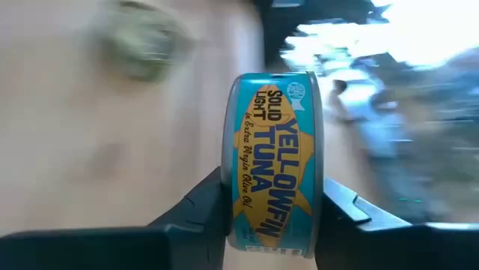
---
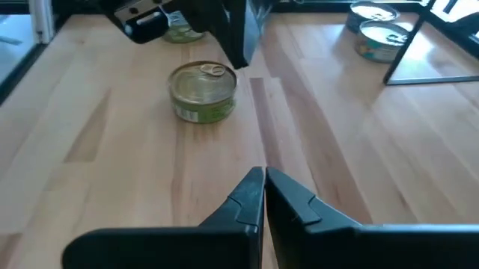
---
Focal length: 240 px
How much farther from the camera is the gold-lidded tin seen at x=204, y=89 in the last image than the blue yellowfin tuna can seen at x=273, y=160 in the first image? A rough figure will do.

8 inches.

